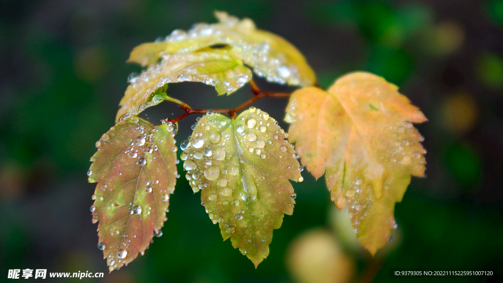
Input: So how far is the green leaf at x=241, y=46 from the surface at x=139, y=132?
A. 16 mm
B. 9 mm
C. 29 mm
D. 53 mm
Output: C
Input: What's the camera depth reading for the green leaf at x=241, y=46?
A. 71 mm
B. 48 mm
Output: A
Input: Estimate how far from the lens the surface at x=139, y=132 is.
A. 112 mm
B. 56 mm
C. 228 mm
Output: B
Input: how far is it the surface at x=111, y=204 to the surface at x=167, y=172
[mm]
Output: 10 mm.
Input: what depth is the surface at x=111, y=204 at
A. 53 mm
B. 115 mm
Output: A
